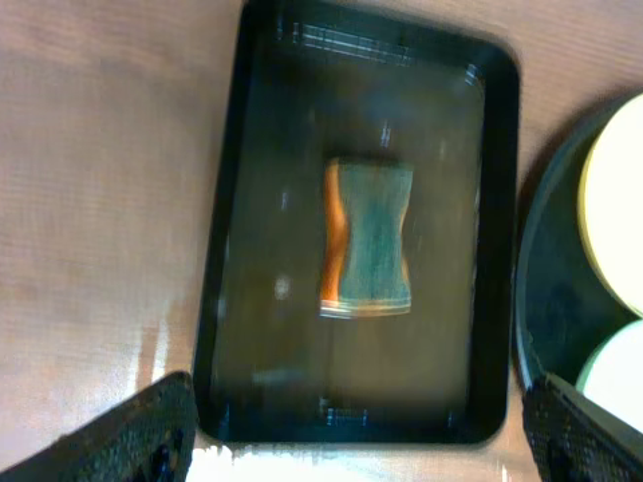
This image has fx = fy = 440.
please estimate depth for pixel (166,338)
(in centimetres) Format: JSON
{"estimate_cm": 26.7}

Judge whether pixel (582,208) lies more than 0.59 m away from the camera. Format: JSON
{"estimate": false}

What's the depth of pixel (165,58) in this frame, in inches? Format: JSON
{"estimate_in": 11.2}

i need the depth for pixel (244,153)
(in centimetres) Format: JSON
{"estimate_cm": 28.4}

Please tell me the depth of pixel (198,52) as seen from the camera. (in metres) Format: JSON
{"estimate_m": 0.289}

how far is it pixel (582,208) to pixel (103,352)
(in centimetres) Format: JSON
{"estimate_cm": 33.8}

